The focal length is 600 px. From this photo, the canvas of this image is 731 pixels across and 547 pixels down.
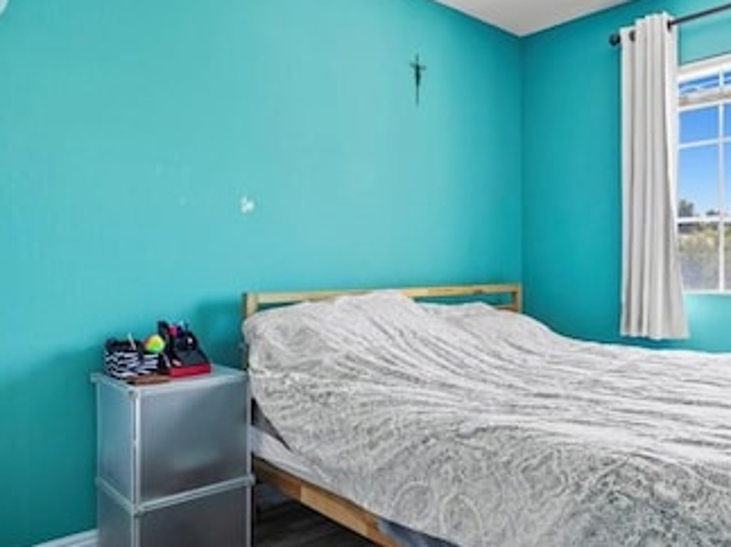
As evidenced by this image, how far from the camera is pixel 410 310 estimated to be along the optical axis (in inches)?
117

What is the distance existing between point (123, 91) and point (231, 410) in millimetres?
1352

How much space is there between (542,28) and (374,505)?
3373 mm

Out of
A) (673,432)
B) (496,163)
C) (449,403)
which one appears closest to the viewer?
(673,432)

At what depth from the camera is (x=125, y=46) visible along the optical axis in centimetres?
268

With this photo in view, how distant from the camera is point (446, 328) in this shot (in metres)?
2.91

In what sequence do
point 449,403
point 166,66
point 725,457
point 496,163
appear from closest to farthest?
1. point 725,457
2. point 449,403
3. point 166,66
4. point 496,163

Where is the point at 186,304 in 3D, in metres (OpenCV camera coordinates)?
(-0.72, 0.13, 2.82)

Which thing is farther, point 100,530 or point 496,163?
point 496,163

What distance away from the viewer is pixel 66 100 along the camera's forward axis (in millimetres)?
2573

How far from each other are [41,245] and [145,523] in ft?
3.56

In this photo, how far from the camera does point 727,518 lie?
0.99m

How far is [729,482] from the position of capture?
1.05 metres

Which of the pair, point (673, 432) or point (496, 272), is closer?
point (673, 432)

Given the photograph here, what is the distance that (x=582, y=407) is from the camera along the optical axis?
1.71 meters

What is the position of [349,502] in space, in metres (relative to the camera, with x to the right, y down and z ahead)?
(-0.03, 0.76, 2.04)

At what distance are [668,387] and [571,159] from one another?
2217 millimetres

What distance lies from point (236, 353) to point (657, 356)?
6.31 feet

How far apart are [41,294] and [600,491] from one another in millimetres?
2160

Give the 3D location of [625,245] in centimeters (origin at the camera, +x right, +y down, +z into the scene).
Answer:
(154, -17, 326)

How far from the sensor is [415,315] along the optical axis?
9.63ft

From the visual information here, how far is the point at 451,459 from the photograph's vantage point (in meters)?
1.57
